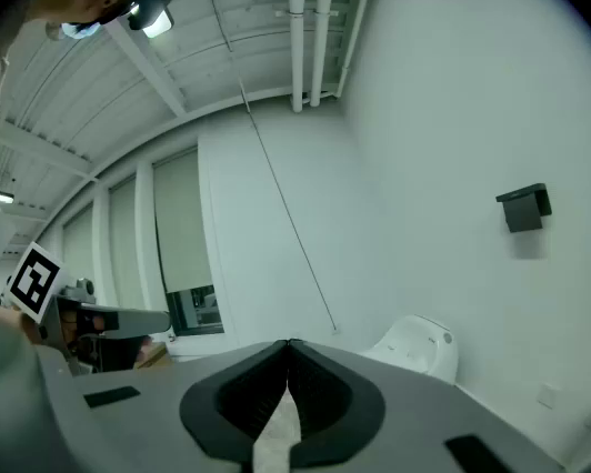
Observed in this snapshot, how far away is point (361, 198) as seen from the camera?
1.499 m

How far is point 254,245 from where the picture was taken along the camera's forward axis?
1422 mm

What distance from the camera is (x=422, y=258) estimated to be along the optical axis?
0.984 metres

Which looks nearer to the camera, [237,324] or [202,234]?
[237,324]

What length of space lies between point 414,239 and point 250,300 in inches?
54.20

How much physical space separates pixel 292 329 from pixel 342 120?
2.182 m

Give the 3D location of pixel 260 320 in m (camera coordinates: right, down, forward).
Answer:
(-0.302, 0.722, 1.319)

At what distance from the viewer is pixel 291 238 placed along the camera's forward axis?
4.701 feet

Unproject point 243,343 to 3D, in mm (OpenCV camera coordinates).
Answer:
(-463, 956, 1285)

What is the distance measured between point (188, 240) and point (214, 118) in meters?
1.447

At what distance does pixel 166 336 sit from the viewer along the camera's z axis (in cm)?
136.3

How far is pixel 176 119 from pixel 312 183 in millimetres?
1671

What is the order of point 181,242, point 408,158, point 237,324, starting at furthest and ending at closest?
point 181,242, point 237,324, point 408,158

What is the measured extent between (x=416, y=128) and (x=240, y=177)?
1.435m

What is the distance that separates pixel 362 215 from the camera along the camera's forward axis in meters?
1.469

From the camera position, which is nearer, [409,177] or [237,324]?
[409,177]

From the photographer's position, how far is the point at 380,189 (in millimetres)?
1380

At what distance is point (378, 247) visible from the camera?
1420mm

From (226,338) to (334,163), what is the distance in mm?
1933

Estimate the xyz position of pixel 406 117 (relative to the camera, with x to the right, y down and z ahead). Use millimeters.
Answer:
(689, -762, 842)

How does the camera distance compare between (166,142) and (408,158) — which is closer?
(408,158)

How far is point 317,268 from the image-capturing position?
1390mm

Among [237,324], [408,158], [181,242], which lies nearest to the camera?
[408,158]
